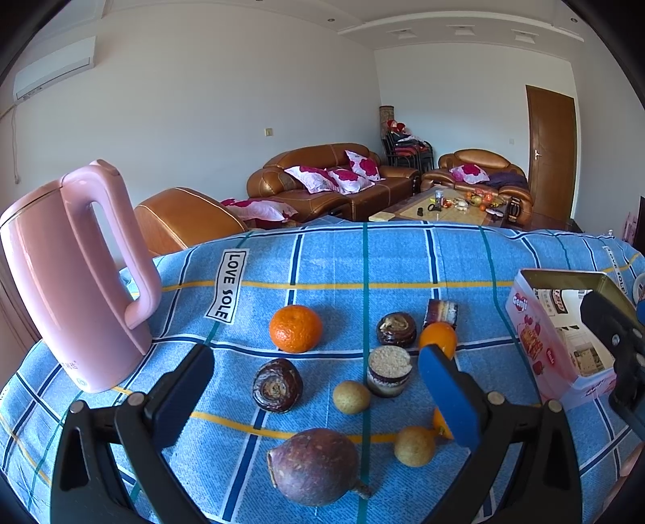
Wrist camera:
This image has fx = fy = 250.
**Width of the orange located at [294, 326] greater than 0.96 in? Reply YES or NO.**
YES

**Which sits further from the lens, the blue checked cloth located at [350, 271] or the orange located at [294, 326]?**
the blue checked cloth

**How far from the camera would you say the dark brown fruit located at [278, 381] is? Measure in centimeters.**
16.6 cm

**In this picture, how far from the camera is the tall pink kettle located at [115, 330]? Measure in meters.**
0.189 m

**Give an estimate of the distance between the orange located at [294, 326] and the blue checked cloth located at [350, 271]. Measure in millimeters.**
97 mm

